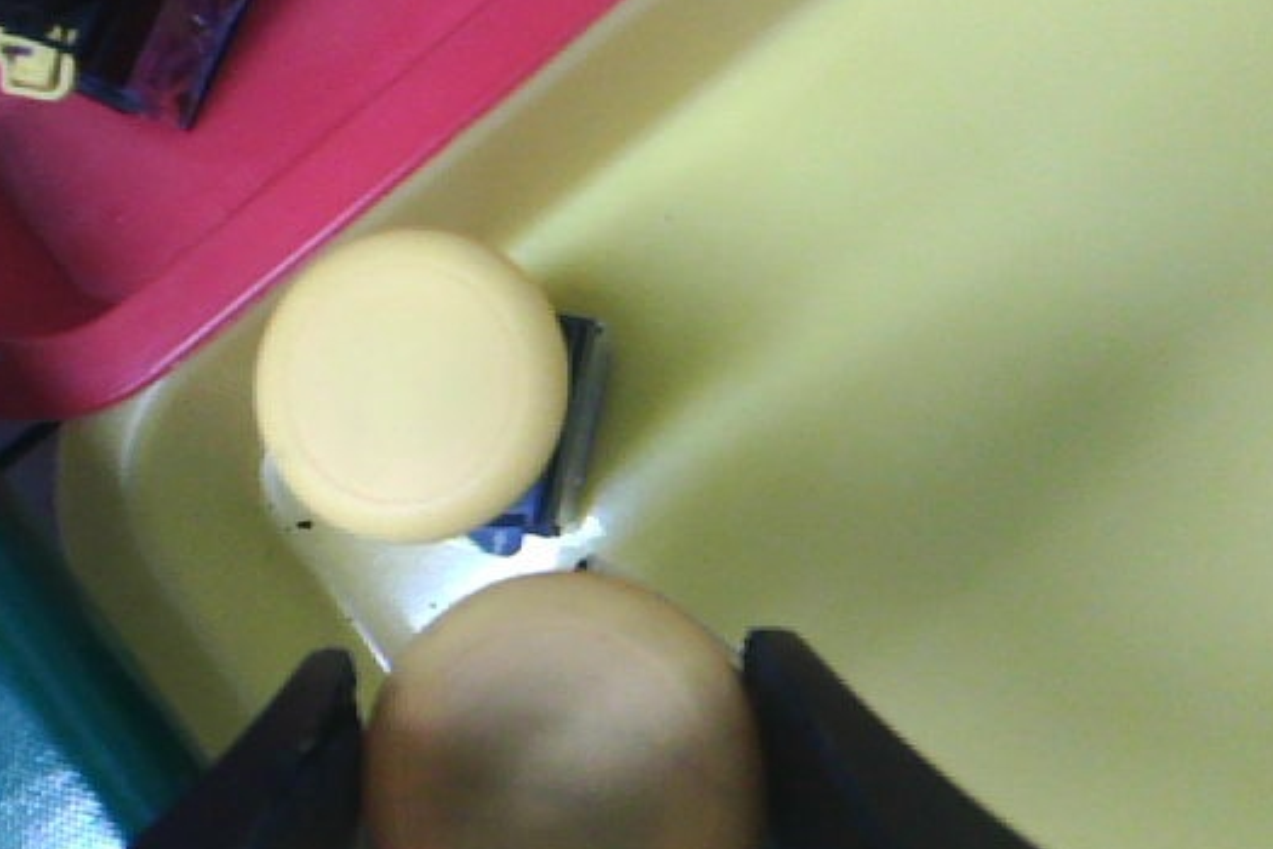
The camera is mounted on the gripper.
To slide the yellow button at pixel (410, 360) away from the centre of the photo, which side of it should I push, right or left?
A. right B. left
A

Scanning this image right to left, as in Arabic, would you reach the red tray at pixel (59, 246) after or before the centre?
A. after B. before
A

